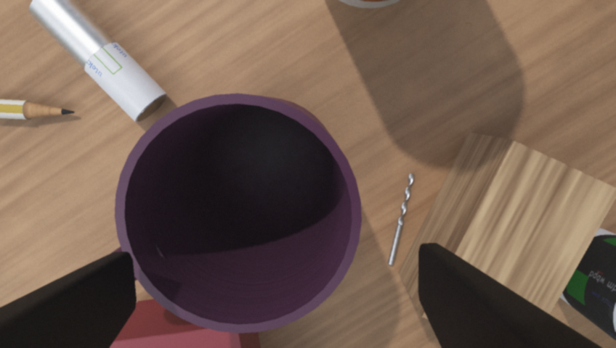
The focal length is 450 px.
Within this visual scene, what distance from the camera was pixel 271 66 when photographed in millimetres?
232

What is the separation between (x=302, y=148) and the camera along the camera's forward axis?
235mm

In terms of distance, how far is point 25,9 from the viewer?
0.747 ft

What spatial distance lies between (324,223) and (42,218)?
0.518 ft

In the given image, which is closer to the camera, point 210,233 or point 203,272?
point 203,272

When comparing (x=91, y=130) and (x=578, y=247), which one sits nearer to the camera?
(x=578, y=247)

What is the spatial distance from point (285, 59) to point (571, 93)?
0.493 ft

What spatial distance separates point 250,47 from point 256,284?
4.83 inches

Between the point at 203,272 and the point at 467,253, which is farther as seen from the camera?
the point at 467,253

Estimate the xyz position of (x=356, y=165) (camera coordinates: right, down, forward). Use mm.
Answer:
(26, -4, 241)

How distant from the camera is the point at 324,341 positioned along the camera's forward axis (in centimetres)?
25.6

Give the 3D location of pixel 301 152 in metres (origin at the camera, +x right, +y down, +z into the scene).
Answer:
(-0.004, -0.011, 0.235)

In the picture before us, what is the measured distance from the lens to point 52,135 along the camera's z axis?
23.8 centimetres

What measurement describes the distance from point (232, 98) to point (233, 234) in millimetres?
109

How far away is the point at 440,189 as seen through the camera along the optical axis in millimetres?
241

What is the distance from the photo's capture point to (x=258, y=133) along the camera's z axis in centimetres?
23.4

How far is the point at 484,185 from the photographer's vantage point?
194 millimetres
